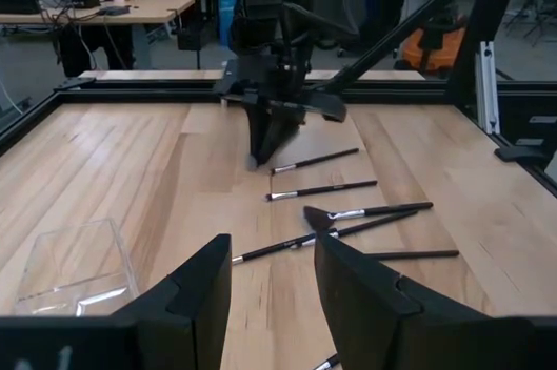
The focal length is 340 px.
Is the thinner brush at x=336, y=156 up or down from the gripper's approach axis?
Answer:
down
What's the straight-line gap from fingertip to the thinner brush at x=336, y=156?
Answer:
approx. 388 millimetres
